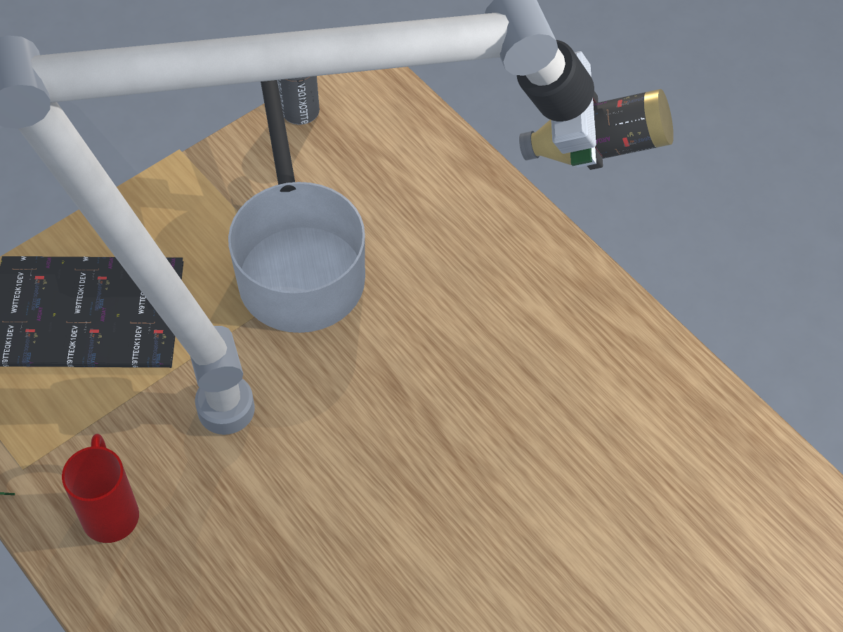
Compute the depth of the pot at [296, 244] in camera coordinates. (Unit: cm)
Approximately 194 cm.
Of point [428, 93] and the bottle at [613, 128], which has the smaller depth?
The bottle at [613, 128].
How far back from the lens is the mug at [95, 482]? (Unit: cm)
Approximately 172 cm.
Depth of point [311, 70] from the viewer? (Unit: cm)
Approximately 131 cm.
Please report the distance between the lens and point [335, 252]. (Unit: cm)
Approximately 193 cm.
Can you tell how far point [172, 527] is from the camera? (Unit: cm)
Approximately 173 cm.
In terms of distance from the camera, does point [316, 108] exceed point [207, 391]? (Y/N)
Y.
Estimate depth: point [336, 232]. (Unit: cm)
Approximately 194 cm.
